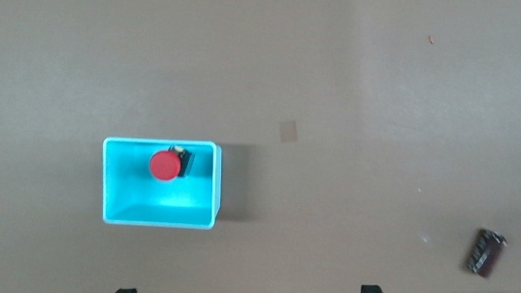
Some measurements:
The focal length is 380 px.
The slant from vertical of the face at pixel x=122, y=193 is 4°.
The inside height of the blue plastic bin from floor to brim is 2.7 inches.
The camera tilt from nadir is 6°.
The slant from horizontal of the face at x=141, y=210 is 83°.
